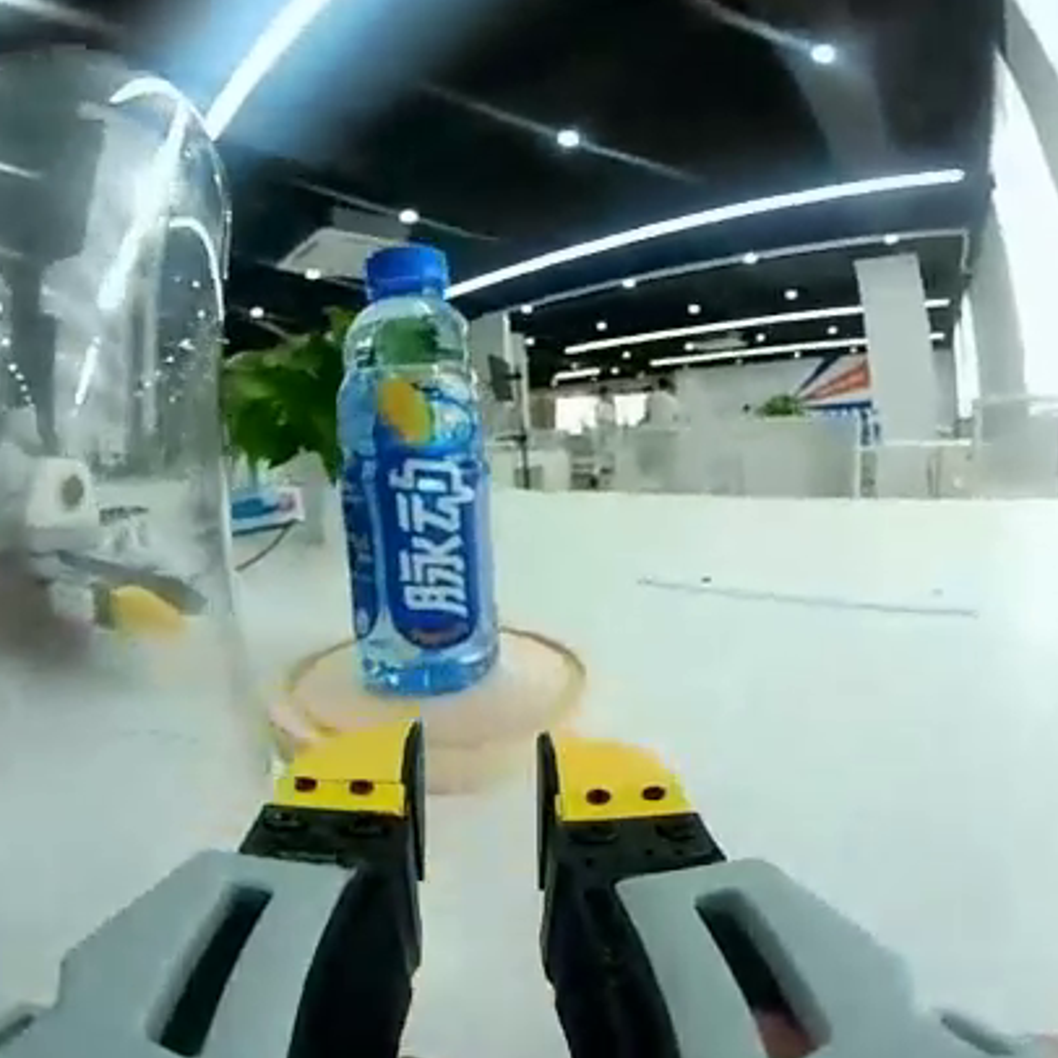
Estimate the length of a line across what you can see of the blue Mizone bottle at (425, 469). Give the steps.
Physical size ≈ 6.5 cm
Endpoints: (342, 475), (487, 466)
Apparent size = √((487 − 342)² + (475 − 466)²) = 145 px
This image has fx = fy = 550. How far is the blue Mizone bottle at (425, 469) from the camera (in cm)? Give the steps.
Depth = focal length × physical size / apparent size = 550 × 6.5 / 145 = 24.7 cm
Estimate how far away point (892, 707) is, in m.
0.18
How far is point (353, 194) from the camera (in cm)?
344.6
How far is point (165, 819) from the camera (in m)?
0.14
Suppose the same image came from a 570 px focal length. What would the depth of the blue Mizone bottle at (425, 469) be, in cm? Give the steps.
Depth = focal length × physical size / apparent size = 570 × 6.5 / 145 = 25.6 cm
